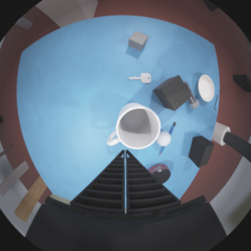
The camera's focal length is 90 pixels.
Of the two, the mug seen at (136, 127) and the key seen at (143, 78), which is closest to the camera? Reply in plain English. -> Between the key seen at (143, 78) and the mug seen at (136, 127), the nearer to the camera turns out to be the key.
Estimate the real-world distance between the spot at (198, 112) and the pencil seen at (171, 133). Reply in plain English. -> distance from the spot at (198, 112) to the pencil seen at (171, 133) is roughly 12.3 centimeters
Depth of the can seen at (160, 172) from the viewer? Reply in plain English. -> The can seen at (160, 172) sits 25.1 centimeters from the camera.
What's the difference between how far the ball seen at (163, 138) is and how far the cube seen at (172, 92) is from the camera? Reply in plain English. -> Along the optical axis, the ball seen at (163, 138) lies beyond the cube seen at (172, 92) by 5.0 centimeters.
For this image, determine the depth of the bolt seen at (193, 101). Reply in plain English. -> The distance between the camera and the bolt seen at (193, 101) comes out to 20.0 centimeters.
How far from the mug seen at (136, 127) is the key seen at (143, 78)? Reply in plain English. -> Measured in 3D, the distance from the key seen at (143, 78) to the mug seen at (136, 127) is 12.5 centimeters.
From the camera's viewpoint, is the spot at (185, 193) closer in than the pencil seen at (171, 133)? Reply YES or NO. -> NO
